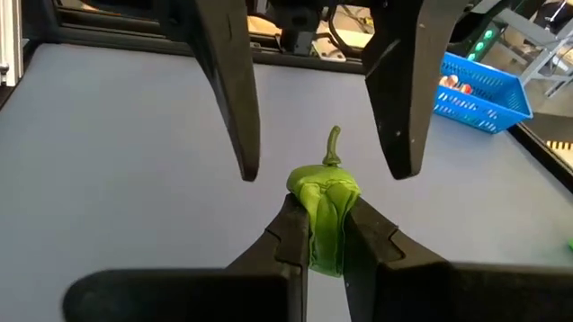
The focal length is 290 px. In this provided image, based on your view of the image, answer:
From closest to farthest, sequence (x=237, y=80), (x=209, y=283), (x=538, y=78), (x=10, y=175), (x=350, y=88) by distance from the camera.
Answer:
(x=209, y=283) → (x=237, y=80) → (x=10, y=175) → (x=350, y=88) → (x=538, y=78)

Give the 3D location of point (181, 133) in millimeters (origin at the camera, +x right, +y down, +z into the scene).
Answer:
(-121, -32, 337)

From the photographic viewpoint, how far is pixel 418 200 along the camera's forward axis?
0.349 meters

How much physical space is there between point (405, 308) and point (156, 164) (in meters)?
0.293

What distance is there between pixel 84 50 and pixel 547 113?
3409 mm

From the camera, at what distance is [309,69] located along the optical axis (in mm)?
506

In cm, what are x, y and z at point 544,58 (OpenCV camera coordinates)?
(234.1, -92.6, 262.5)

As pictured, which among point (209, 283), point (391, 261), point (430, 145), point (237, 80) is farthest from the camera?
point (430, 145)

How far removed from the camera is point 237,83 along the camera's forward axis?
85 millimetres

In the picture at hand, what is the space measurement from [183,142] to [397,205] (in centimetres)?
25.3

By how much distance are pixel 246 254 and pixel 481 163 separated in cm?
47.2

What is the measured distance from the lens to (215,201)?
0.936 ft

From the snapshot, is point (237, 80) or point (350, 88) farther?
point (350, 88)

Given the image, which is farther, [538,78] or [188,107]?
[538,78]

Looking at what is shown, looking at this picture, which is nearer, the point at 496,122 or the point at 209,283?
the point at 209,283

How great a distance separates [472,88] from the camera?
53.7 cm

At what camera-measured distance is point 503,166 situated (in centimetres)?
43.7

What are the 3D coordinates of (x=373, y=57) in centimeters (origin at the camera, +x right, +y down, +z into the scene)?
(3.8, -4.6, 12.8)

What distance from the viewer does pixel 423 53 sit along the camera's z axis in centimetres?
10.1

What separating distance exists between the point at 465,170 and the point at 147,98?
0.439 metres

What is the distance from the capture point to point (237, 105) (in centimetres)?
8.5

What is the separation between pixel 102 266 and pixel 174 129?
0.545 ft

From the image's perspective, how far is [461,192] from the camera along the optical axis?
1.233ft
